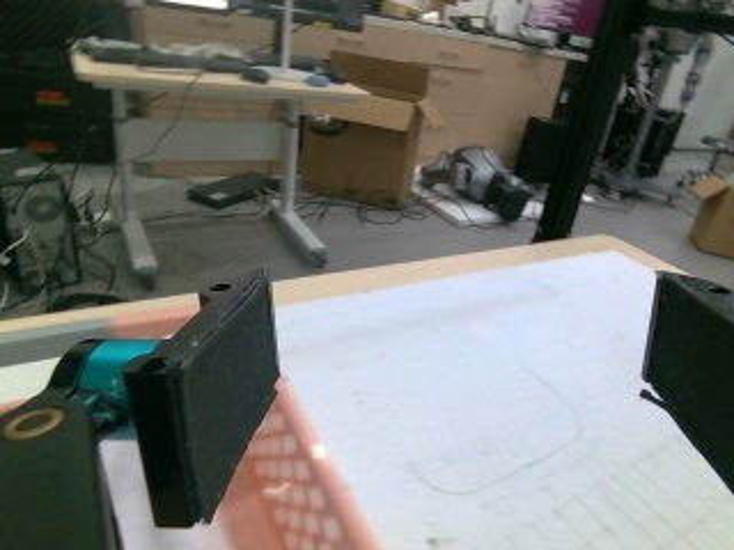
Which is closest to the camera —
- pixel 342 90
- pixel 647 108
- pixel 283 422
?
pixel 283 422

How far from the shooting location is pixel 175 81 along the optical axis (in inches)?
52.81

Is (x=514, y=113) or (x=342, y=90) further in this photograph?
(x=514, y=113)

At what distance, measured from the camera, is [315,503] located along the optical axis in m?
0.201

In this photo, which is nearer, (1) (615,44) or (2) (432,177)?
(1) (615,44)

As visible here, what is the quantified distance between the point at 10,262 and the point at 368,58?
174.5cm

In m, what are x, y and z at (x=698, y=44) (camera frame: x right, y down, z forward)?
(2.160, -1.507, 3.029)

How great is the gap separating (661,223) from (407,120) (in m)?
1.775

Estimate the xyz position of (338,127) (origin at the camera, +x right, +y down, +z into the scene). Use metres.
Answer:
(-0.128, -0.690, 2.332)

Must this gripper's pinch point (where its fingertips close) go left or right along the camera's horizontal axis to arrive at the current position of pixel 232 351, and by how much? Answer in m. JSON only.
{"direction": "left", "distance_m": 0.043}

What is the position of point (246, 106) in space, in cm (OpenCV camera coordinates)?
(-48.9, -69.4, 208.7)

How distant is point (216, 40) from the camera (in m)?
2.068

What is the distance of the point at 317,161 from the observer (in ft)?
8.019

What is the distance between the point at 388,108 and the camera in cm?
218.7

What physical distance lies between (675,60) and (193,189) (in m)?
3.053

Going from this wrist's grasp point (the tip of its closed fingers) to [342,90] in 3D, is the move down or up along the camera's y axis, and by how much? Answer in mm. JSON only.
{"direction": "up", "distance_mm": 584}

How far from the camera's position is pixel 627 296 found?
21.68 inches

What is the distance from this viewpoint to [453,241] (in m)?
2.228

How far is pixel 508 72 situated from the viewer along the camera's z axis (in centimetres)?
308.3

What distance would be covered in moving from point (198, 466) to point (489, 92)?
3.318 m

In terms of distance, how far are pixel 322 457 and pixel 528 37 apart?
363.1cm

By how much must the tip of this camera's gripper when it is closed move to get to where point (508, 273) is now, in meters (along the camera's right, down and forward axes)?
(0.143, -0.008, 0.452)

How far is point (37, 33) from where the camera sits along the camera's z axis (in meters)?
2.141

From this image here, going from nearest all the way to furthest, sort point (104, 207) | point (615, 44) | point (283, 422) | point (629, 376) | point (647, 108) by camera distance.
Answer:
point (283, 422) < point (629, 376) < point (615, 44) < point (104, 207) < point (647, 108)

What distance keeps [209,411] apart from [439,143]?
10.160ft

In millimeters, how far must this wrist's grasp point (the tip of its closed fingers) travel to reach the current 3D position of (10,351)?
232
